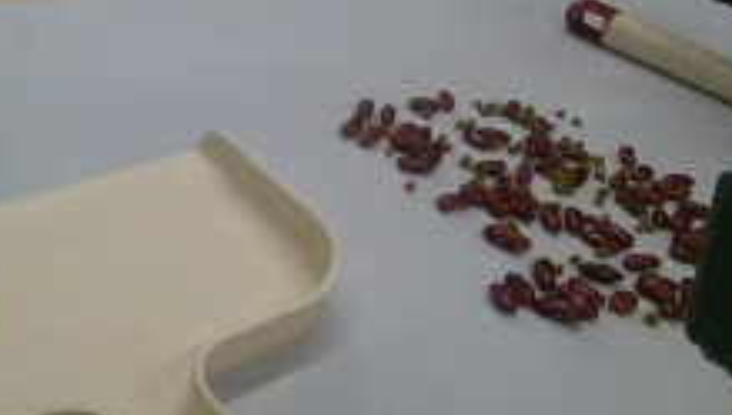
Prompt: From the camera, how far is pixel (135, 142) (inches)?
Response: 11.5

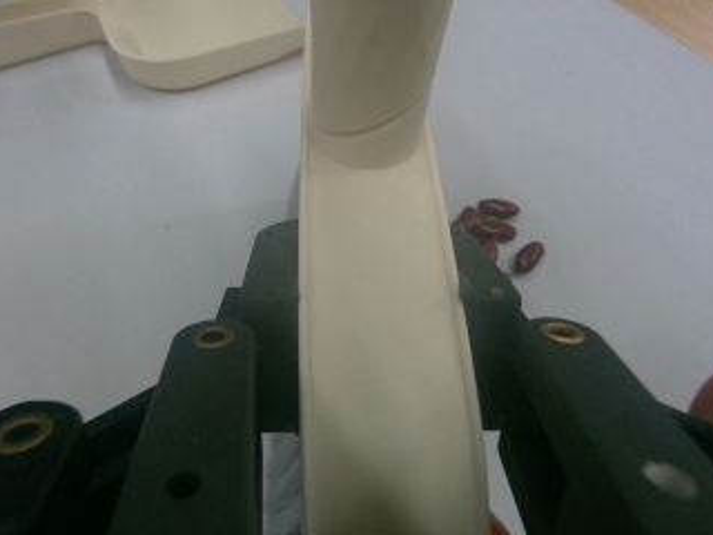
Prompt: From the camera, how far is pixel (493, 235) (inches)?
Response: 7.6

